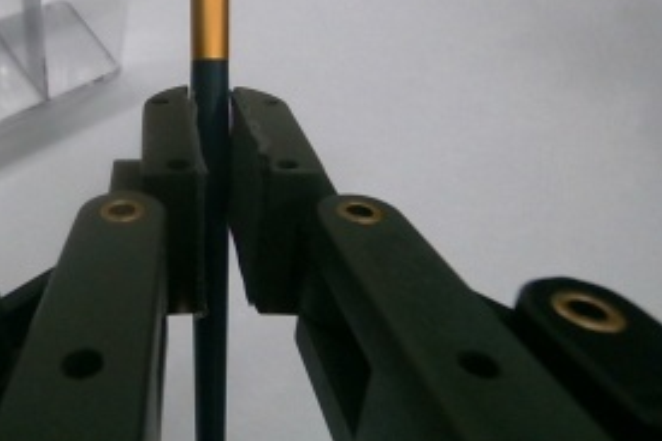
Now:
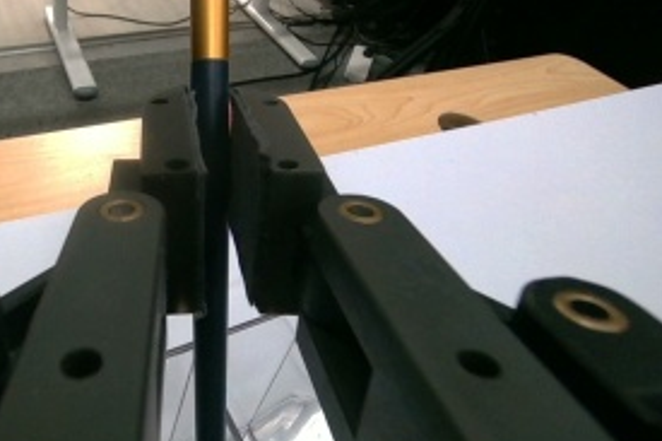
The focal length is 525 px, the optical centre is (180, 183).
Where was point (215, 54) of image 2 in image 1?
moved
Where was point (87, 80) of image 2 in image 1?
out of view
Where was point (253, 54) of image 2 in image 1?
out of view
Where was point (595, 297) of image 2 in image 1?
on the gripper
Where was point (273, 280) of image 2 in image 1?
on the gripper
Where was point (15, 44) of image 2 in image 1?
out of view
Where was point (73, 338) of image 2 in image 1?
on the gripper
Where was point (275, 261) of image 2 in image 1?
on the gripper
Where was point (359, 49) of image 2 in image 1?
out of view
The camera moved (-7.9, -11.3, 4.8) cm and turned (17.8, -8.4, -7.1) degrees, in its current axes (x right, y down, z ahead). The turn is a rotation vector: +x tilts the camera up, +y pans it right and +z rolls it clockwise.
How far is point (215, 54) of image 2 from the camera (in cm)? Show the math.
In image 1: it moved, so can't triangulate
Estimated depth ≈ 10.5 cm
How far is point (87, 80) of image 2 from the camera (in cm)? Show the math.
In image 1: out of view, so can't triangulate
Estimated depth ≈ 151.9 cm
